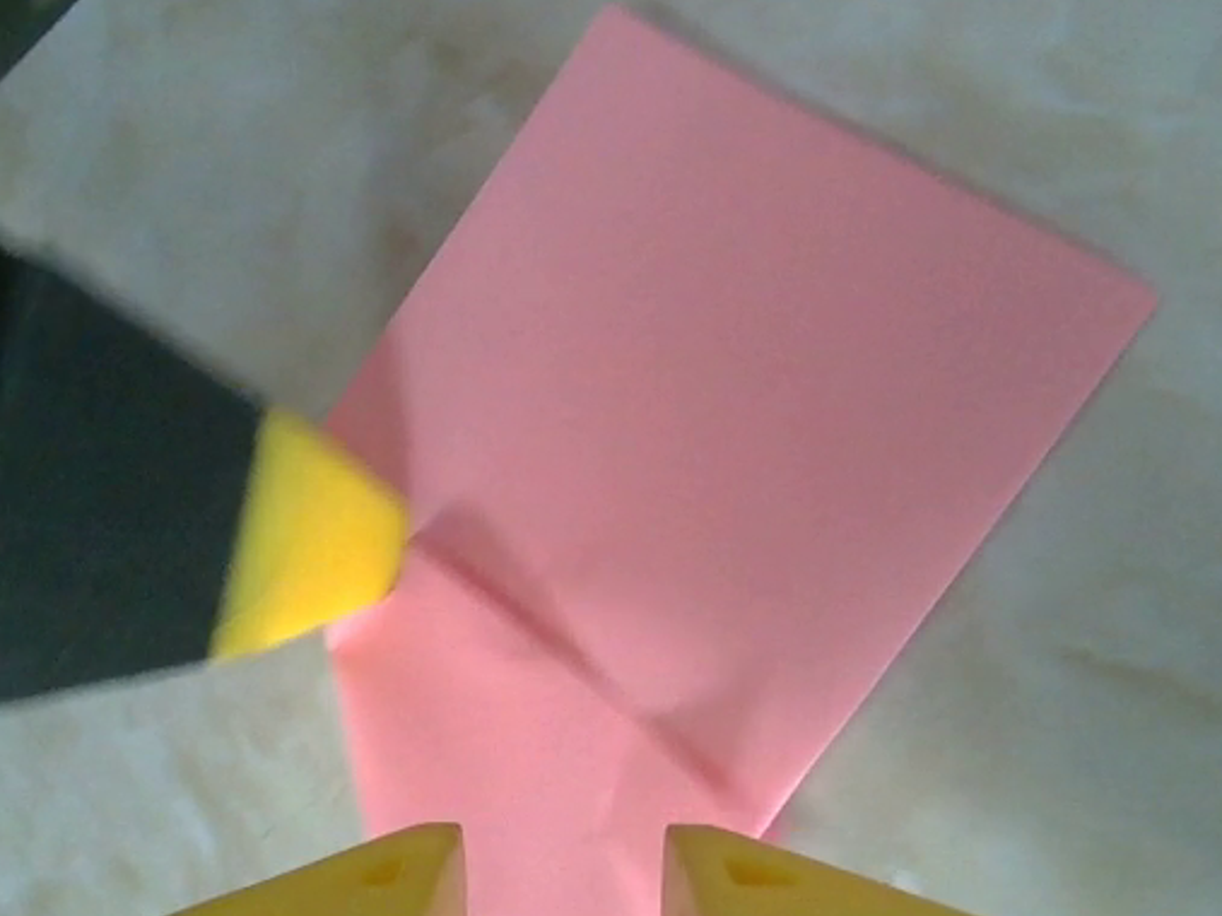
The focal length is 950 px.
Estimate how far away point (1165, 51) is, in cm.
13.7
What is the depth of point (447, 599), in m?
0.177
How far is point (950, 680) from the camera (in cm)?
14.5
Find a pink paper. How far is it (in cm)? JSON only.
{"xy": [721, 377], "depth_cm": 16.1}
